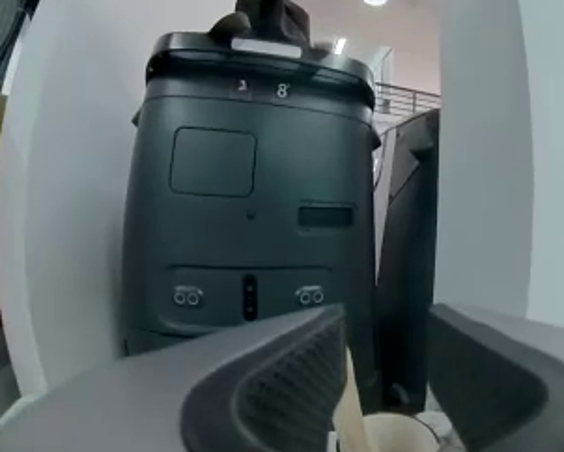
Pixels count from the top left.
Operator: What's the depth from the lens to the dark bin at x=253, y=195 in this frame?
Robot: The dark bin at x=253, y=195 sits about 54.6 cm away.
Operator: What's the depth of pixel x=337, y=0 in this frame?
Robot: Pixel x=337, y=0 sits about 449.9 cm away.
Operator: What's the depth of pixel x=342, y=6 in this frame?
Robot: Pixel x=342, y=6 sits about 459.4 cm away.
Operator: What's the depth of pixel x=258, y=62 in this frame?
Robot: Pixel x=258, y=62 sits about 48.9 cm away.
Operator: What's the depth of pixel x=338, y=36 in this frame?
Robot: Pixel x=338, y=36 sits about 540.4 cm away.
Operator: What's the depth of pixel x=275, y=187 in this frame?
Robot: Pixel x=275, y=187 sits about 54.7 cm away.
